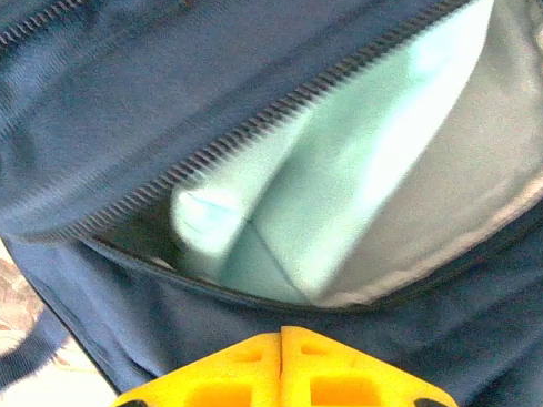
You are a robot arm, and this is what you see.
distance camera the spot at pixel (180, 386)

approx. 2.7 inches

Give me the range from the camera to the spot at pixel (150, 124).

approx. 4.2 inches

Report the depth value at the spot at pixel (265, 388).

approx. 2.7 inches

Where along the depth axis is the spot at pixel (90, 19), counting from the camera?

approx. 4.3 inches

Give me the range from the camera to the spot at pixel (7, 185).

approx. 4.6 inches

